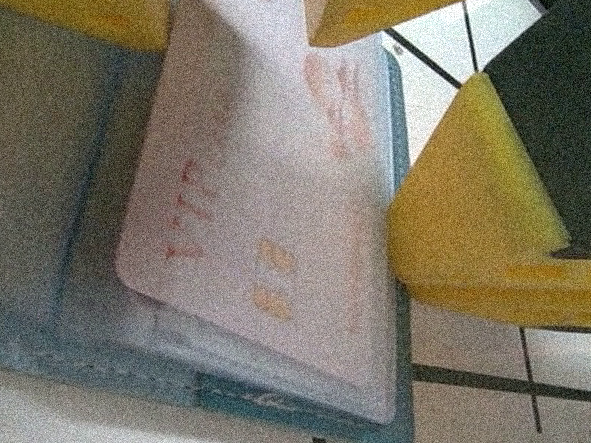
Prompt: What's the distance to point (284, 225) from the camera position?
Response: 0.099 m

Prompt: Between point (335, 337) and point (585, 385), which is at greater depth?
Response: Point (585, 385)

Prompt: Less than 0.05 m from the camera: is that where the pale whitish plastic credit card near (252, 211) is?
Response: No

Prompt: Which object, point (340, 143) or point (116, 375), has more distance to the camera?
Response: Point (340, 143)

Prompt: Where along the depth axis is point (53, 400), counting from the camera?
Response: 0.072 m

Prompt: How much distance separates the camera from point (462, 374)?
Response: 0.152 m

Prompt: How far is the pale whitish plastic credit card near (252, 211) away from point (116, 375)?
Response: 0.033 m

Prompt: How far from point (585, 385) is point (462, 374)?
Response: 0.090 m

